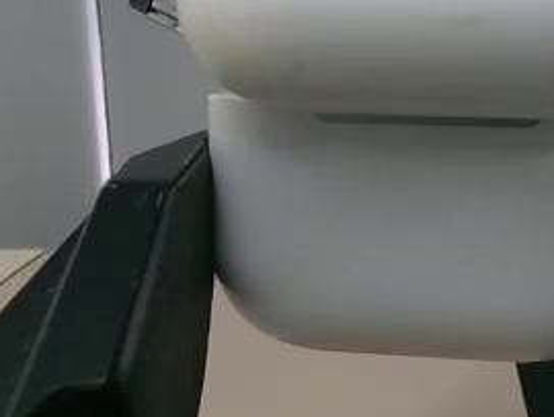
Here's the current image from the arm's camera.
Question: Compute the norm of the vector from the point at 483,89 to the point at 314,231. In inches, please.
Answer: 1.0

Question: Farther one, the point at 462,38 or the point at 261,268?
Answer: point at 261,268

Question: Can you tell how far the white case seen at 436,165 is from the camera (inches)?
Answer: 3.4

